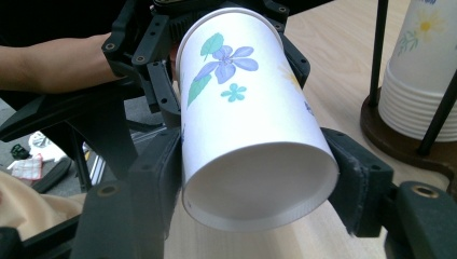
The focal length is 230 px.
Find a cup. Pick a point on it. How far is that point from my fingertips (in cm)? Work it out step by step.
Where the fingertips would meet: at (246, 147), depth ≈ 11.2 cm
Cup: at (261, 165), depth ≈ 6.9 cm
Forward = object depth - fingertip depth = 6.9 - 11.2 = -4.3 cm
Right of the fingertips ≈ 0.1 cm
Down from the fingertips ≈ 0.2 cm
Total distance = sqrt(forward^2 + right^2 + down^2) = sqrt((-4.3)^2 + 0.1^2 + 0.2^2) = 4.3 cm
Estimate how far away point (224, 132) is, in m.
0.067
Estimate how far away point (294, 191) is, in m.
0.079
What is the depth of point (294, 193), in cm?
8.0
